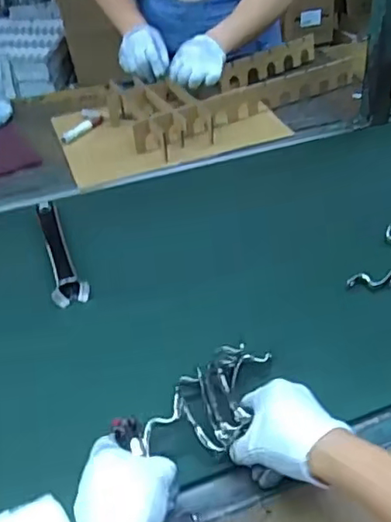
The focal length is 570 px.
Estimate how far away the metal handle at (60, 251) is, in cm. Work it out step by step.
Edges: (50, 201), (68, 306)
Real size ≈ 14.0 cm
Apparent size = sqrt((68 - 50)^2 + (306 - 201)^2) = 107 px
Depth = focal length * real size / apparent size = 570 * 14.0 / 107 = 74.6 cm
